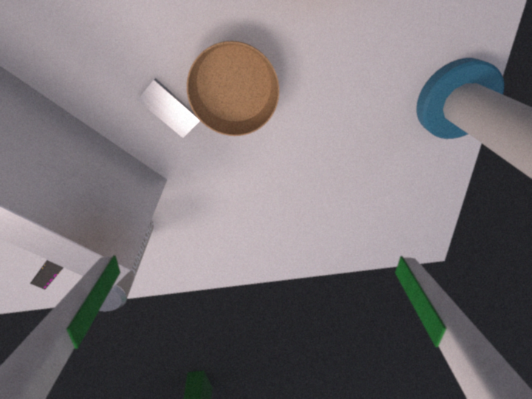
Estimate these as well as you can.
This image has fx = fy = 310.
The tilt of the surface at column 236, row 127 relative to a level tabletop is 77 degrees.
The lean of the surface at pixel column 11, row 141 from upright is 0 degrees.
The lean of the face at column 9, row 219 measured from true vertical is 90 degrees.
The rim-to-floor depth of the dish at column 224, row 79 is 2.7 cm.
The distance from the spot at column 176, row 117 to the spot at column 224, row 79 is 7.1 cm.
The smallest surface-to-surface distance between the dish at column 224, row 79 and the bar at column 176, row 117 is 1.4 cm.
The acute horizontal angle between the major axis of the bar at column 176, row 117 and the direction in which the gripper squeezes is 46 degrees.
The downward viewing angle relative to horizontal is 55 degrees.
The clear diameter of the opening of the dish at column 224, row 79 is 9.2 cm.
